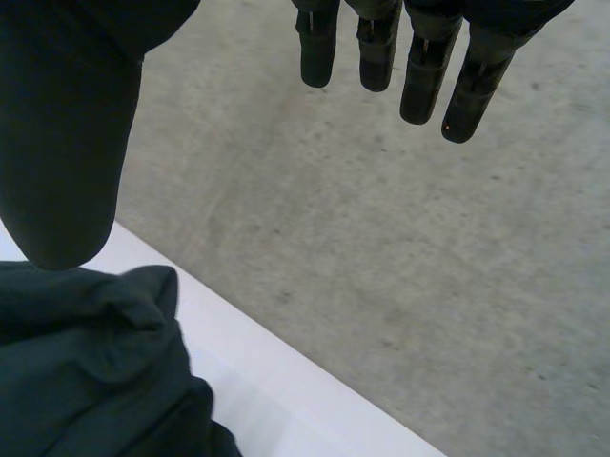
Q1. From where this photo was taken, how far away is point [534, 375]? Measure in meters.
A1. Close to 0.620 m.

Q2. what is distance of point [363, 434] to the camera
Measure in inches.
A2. 22.6 in from the camera.

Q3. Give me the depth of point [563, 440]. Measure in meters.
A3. Roughly 0.617 m from the viewpoint.

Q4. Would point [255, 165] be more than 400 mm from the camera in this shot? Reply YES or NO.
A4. YES

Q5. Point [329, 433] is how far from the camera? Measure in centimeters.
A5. It's roughly 52.8 cm from the lens.

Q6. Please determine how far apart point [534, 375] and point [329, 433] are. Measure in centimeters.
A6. About 36.3 cm, straight-line.

